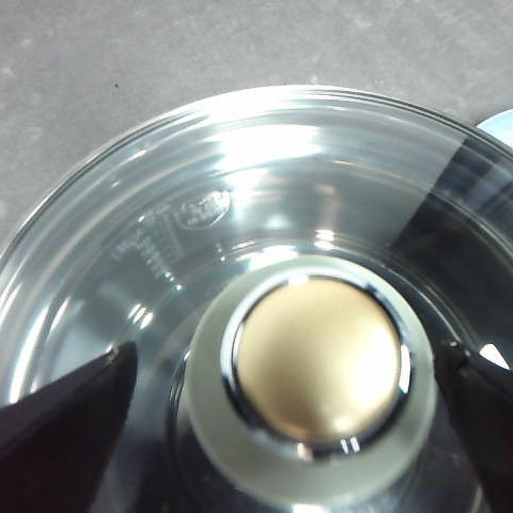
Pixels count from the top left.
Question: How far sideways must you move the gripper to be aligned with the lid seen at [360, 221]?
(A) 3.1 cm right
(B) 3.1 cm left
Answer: (A) 3.1 cm right

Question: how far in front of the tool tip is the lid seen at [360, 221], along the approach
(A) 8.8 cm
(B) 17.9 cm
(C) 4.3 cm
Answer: (A) 8.8 cm

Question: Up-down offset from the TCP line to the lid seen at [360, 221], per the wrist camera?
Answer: 1.2 cm up.

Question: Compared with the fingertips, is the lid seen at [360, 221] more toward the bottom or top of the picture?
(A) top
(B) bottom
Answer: (A) top

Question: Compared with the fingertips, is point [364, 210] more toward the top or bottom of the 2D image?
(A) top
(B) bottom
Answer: (A) top

